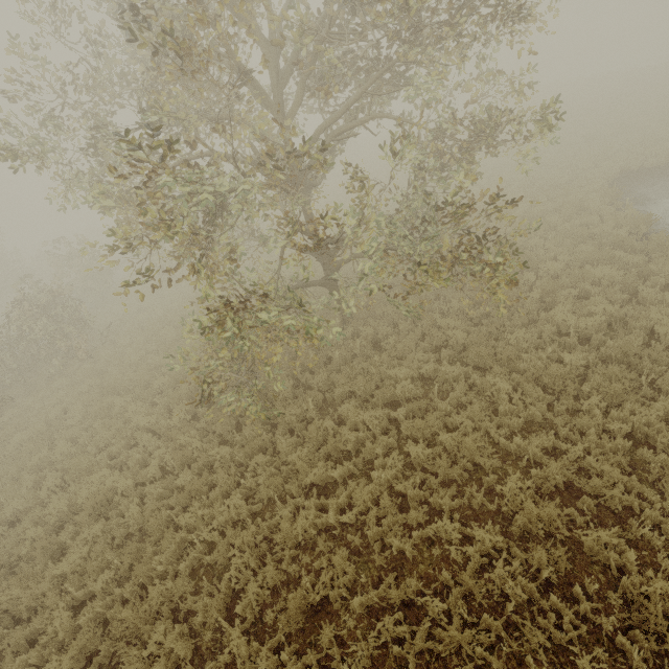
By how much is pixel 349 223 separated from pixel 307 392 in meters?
5.11

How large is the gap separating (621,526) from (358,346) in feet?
21.9

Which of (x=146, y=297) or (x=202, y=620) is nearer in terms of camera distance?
(x=202, y=620)

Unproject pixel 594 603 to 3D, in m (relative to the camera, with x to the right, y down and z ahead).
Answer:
(3.45, 3.57, 4.44)

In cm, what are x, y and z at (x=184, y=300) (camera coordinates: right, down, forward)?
(-809, -183, 1805)

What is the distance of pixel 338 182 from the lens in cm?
3036

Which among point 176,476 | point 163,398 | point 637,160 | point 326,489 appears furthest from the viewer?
point 637,160

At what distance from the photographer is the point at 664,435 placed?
5.83 m

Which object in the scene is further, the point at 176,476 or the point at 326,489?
the point at 176,476

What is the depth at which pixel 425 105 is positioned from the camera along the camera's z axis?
7992 millimetres

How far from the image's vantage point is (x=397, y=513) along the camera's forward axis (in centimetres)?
591

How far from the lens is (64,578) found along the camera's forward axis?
724 cm

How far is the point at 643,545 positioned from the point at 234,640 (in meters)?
6.23

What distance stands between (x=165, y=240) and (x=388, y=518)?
6160 millimetres

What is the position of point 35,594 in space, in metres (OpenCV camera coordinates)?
(-6.00, 5.21, 6.70)

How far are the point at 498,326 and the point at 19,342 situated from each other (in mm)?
18719

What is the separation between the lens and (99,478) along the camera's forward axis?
916 centimetres

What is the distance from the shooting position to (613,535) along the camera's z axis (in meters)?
4.88

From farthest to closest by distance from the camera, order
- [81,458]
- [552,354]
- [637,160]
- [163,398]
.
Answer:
[637,160] > [163,398] > [81,458] > [552,354]

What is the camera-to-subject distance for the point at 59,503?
8312 mm

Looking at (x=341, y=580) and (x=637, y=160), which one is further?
(x=637, y=160)

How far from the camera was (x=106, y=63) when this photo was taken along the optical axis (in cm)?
857
